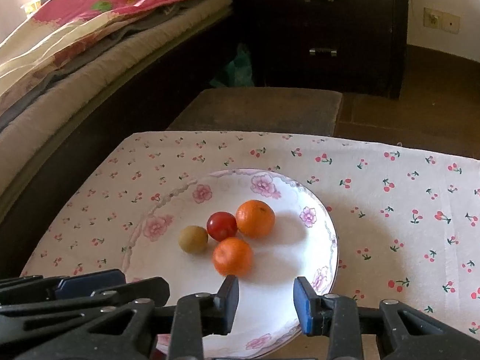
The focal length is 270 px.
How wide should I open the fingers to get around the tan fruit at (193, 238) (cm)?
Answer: 2.7 cm
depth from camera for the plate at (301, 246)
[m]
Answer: 0.233 m
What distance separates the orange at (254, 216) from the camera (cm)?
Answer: 23.0 cm
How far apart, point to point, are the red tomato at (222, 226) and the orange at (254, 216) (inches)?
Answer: 1.2 in
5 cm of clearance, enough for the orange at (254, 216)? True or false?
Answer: true
